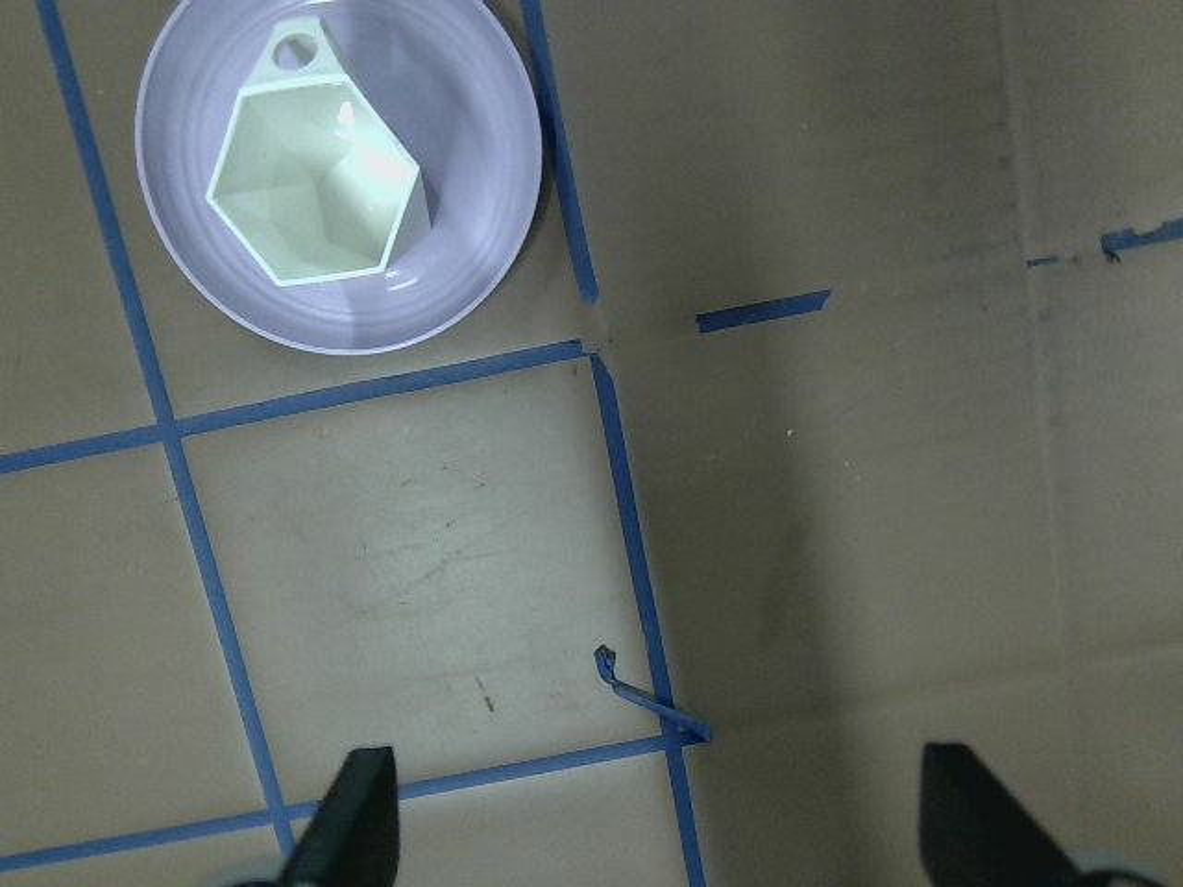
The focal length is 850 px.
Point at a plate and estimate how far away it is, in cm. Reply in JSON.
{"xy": [437, 69], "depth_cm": 43.4}
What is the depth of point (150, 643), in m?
0.493
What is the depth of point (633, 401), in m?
0.473
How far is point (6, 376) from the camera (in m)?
0.462
